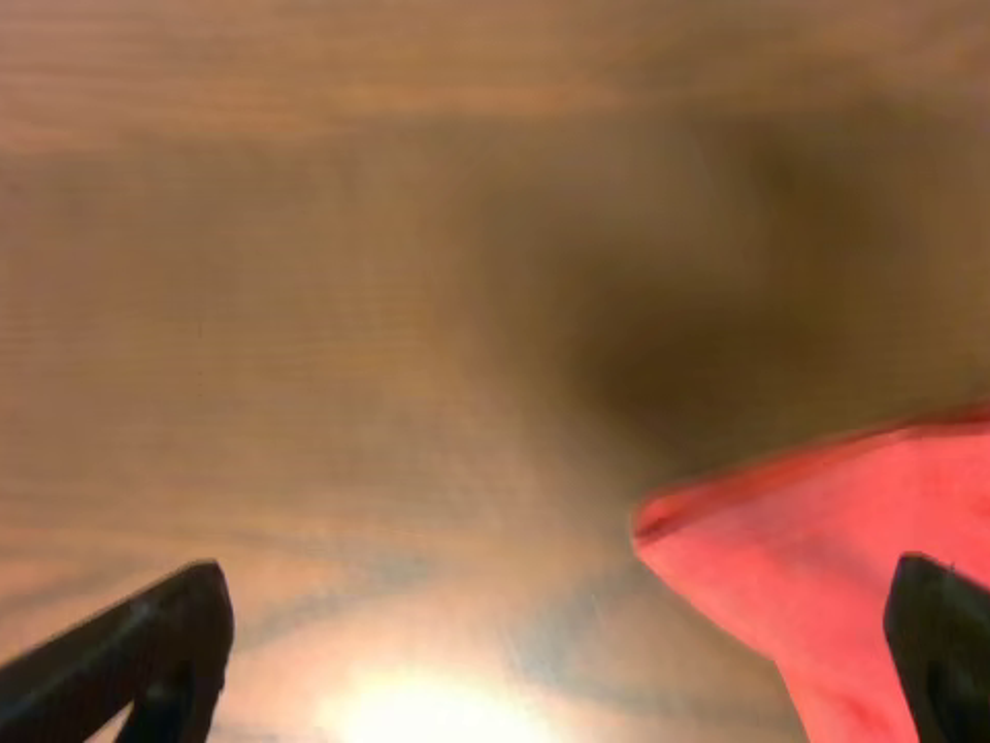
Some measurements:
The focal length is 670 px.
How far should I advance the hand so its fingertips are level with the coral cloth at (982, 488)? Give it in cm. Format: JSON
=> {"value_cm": 12.3}
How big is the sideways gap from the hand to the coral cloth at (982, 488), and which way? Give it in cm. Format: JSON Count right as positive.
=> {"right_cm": 14.9}
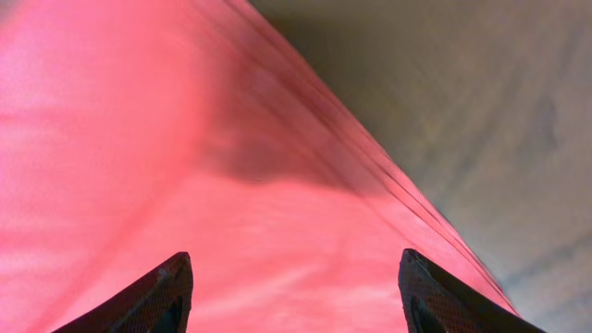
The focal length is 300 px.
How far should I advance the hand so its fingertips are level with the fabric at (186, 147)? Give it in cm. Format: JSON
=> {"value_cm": 9.1}
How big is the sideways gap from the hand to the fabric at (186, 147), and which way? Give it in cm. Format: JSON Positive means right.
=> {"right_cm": -6.3}
